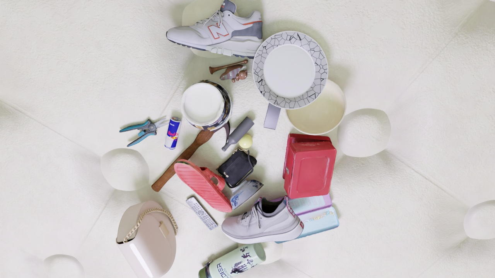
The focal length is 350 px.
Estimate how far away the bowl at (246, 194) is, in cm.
103.0
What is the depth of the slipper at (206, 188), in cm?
102.9
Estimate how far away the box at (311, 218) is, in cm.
109.1
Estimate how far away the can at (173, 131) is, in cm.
99.8
